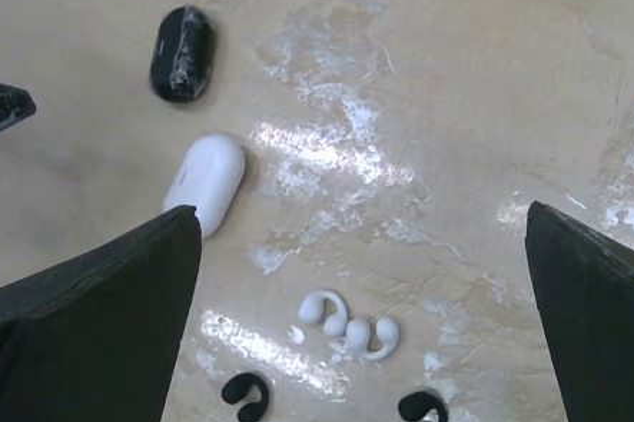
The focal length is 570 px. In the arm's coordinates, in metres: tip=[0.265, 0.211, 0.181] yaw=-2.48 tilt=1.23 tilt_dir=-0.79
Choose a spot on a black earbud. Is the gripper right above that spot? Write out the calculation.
Black earbud: at (417, 405)
Where the gripper would land: (457, 280)
Gap right in the image ≈ -0.023 m
Gap up in the image ≈ -0.062 m
Image right, in the arm's axes = (cos(yaw), sin(yaw)) = (cos(-2.48), sin(-2.48)) = (-0.789, -0.614)
Image up, in the arm's axes = (-sin(yaw), cos(yaw)) = (0.614, -0.789)
Move = gap right × image right + gap up × image up = -0.023 × (-0.789, -0.614) + (-0.062) × (0.614, -0.789) = (-0.020, 0.063) m
New position = tip + move = (0.265, 0.211) + (-0.020, 0.063) = (0.245, 0.274) m
Distance to move = √((-0.020)² + 0.063²) = 0.066 m
Lined up (within 0.02 m)? 0.066 ≥ 0.02, so no
